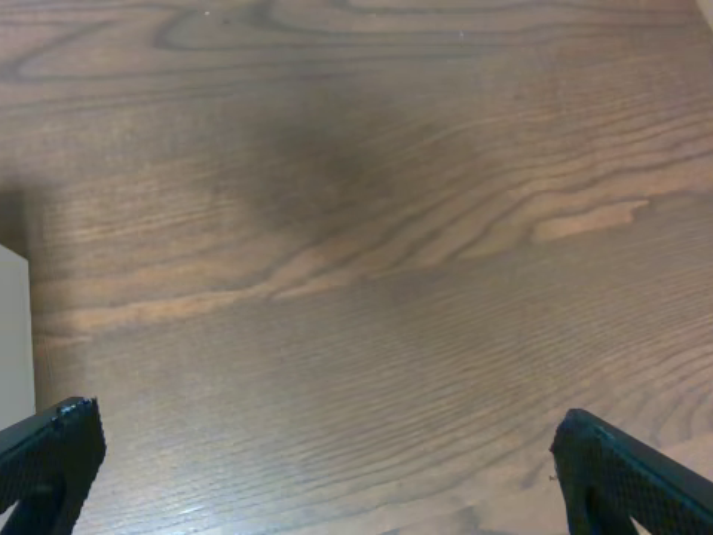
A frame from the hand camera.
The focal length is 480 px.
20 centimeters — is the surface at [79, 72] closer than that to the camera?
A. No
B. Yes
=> A. No
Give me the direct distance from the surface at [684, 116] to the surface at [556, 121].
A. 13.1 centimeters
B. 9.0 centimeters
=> A. 13.1 centimeters
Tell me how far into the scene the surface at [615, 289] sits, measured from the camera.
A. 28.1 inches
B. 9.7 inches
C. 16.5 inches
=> C. 16.5 inches
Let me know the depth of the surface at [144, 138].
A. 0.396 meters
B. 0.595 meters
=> A. 0.396 meters
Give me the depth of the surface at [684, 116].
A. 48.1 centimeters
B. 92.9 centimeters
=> A. 48.1 centimeters
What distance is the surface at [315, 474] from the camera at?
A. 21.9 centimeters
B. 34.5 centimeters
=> B. 34.5 centimeters
